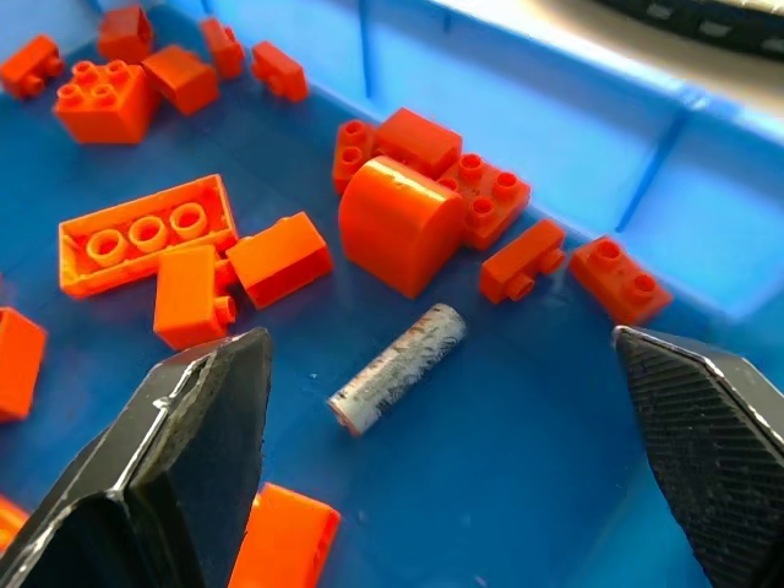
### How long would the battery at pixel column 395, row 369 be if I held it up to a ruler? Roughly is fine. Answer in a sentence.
The longest visible dimension of the battery at pixel column 395, row 369 is 49 mm.

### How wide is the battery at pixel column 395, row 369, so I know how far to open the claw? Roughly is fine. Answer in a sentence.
Width-wise, the battery at pixel column 395, row 369 comes in at 13 mm.

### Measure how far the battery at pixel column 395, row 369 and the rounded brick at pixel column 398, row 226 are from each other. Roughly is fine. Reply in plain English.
Straight-line distance, the battery at pixel column 395, row 369 to the rounded brick at pixel column 398, row 226: 43 mm.

